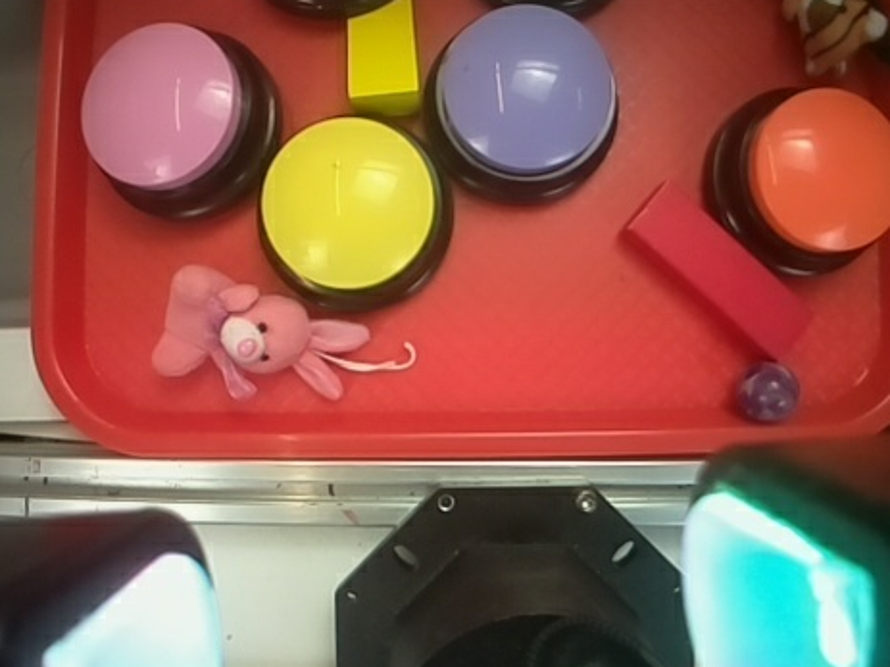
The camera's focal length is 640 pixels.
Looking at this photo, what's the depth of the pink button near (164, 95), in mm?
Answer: 251 millimeters.
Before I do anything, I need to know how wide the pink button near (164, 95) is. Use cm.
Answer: 6.8 centimeters.
